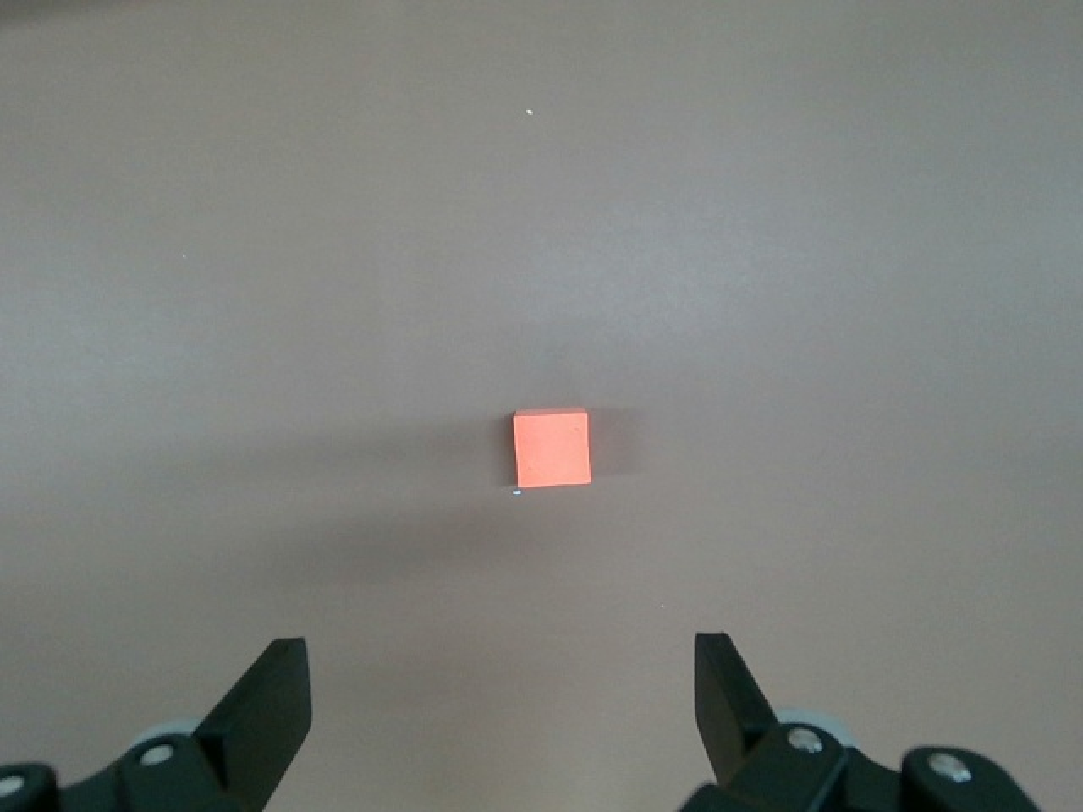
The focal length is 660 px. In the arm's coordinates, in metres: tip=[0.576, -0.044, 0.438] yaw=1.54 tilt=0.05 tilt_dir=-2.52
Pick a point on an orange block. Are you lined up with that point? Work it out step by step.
Orange block: pixel (554, 447)
Going straight down, the gripper lands at: (542, 443)
Gap right in the picture ≈ 0.009 m
Gap up in the picture ≈ -0.004 m
Picture right, in the arm's axes = (cos(yaw), sin(yaw)) = (cos(1.54), sin(1.54)) = (0.031, 1.000)
Picture up, in the arm's axes = (-sin(yaw), cos(yaw)) = (-1.000, 0.031)
Move = gap right · picture right + gap up · picture up = 0.009 · (0.031, 1.000) + (-0.004) · (-1.000, 0.031) = (0.004, 0.009) m
Goal = tip + move = (0.576, -0.044) + (0.004, 0.009) = (0.580, -0.035) m
Distance to move = √(0.004² + 0.009²) = 0.010 m
Lined up (within 0.02 m)? 0.010 < 0.02, so yes
